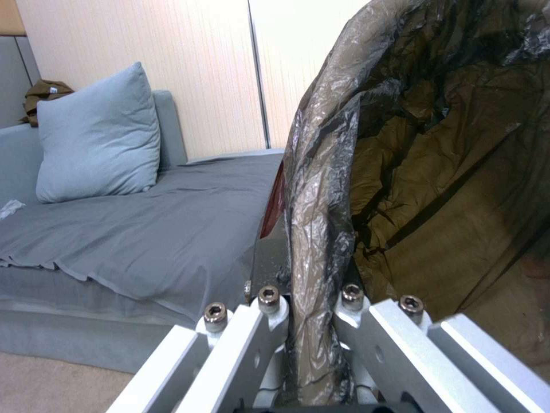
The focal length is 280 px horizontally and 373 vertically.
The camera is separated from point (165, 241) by 75 cm.
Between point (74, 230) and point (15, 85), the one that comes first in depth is point (74, 230).
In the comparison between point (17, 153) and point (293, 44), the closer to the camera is point (293, 44).
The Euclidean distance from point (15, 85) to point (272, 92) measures 143 cm.
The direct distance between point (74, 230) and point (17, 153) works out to 82 cm.
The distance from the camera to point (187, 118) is 146 cm.
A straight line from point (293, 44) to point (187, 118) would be 62 cm long.
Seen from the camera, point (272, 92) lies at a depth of 129 cm.
